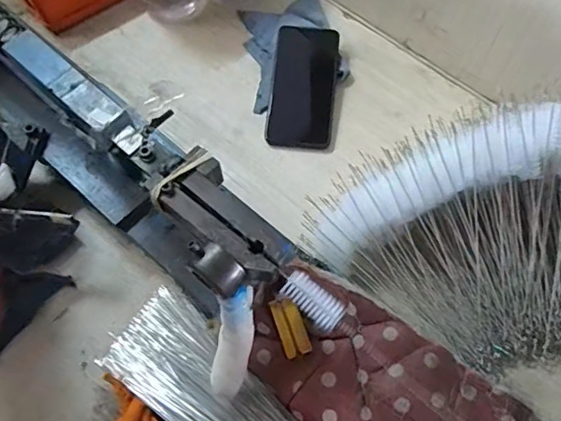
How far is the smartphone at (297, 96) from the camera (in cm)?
57.9
